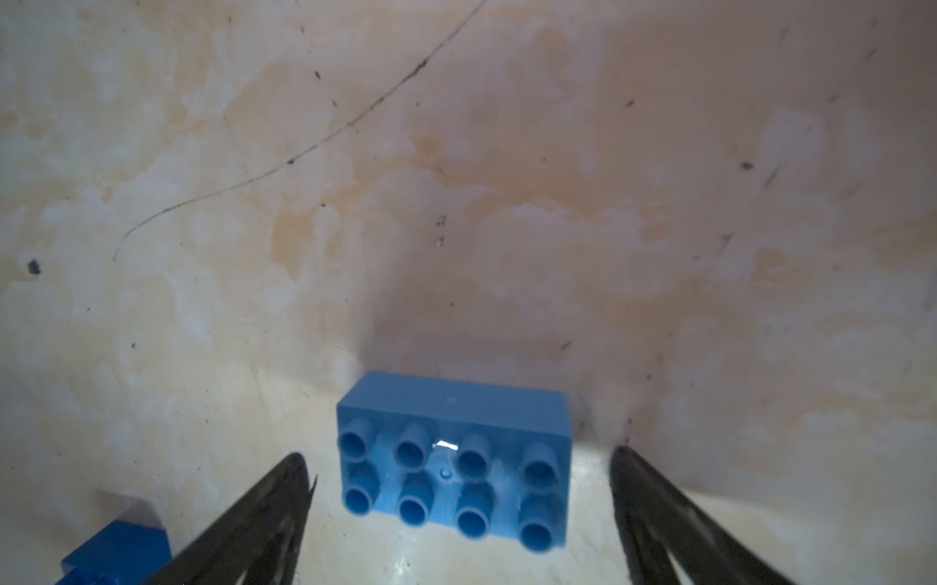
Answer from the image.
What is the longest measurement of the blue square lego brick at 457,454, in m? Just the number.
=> 0.061
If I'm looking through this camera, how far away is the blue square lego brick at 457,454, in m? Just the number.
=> 0.083
